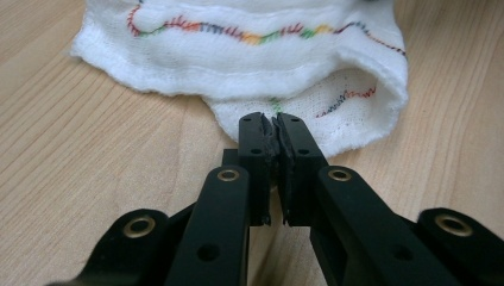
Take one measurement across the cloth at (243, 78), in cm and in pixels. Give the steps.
Real span ≈ 13.0 cm
Endpoints: (115, 78), (405, 78)
Span in pixels = 405 - 115 = 290 px
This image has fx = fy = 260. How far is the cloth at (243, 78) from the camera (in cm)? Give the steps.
Depth = focal length * real span / span in pixels = 260 * 13.0 / 290 = 11.7 cm
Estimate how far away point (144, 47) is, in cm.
12.5
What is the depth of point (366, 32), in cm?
10.6
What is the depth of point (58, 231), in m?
0.097
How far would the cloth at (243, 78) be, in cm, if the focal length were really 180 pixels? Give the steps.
Depth = focal length * real span / span in pixels = 180 * 13.0 / 290 = 8.1 cm
